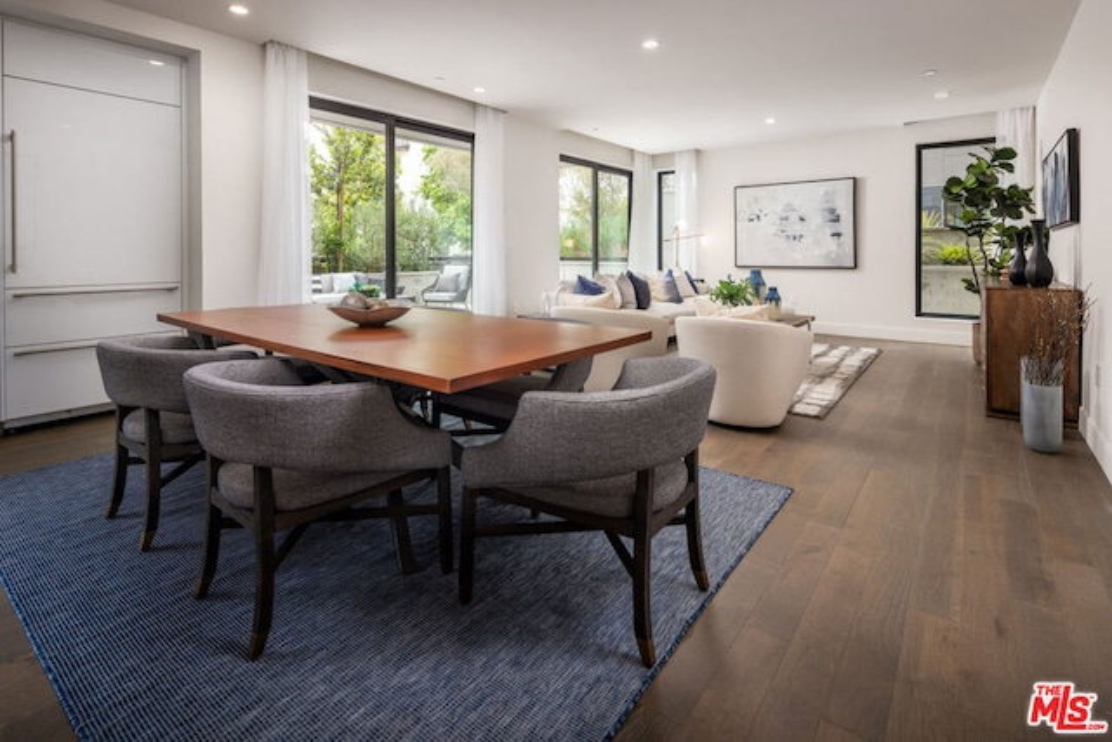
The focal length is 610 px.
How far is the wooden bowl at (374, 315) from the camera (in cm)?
236.3
